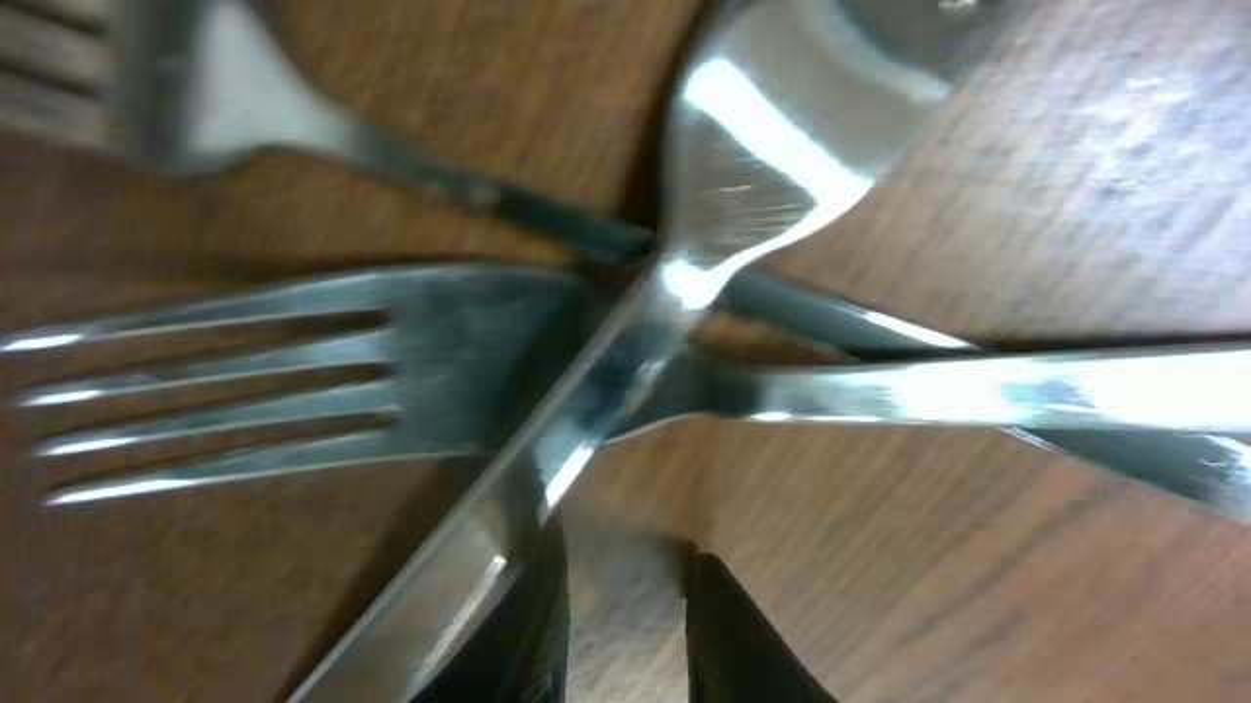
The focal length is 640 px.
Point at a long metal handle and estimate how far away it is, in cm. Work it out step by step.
Position in the image: (397, 645)
Opposite edges: (474, 487), (535, 538)
Apparent span = √((535 − 474)² + (538 − 487)²) = 80 px
Real span ≈ 1.2 cm
Distance from the camera = focal length × real span / apparent span = 640 × 1.2 / 80 = 9.6 cm
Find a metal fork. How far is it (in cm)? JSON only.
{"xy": [479, 313], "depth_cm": 8.0}
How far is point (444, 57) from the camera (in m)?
0.071
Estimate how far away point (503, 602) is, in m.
0.074
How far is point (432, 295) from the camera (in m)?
0.079
